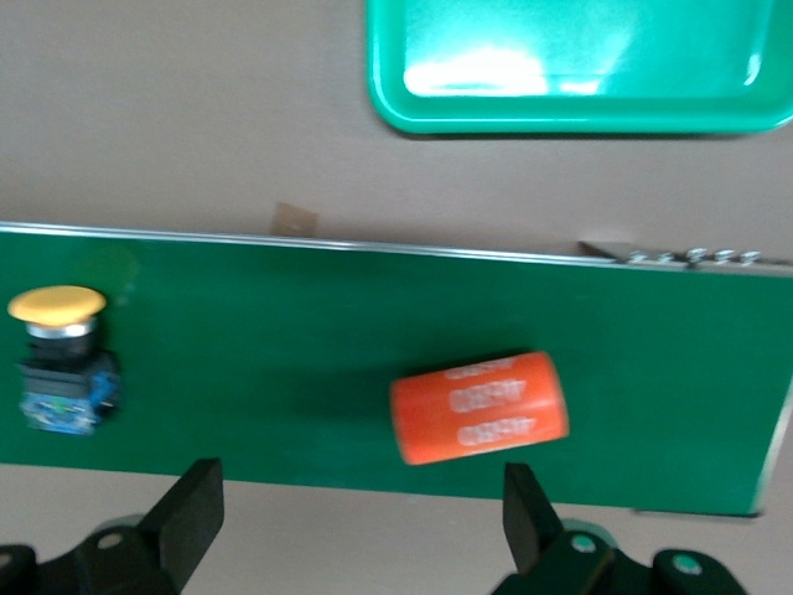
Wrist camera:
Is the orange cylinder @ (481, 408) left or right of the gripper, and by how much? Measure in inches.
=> My estimate is 2in right.
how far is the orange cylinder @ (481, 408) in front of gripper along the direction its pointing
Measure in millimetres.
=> The orange cylinder @ (481, 408): 74mm.
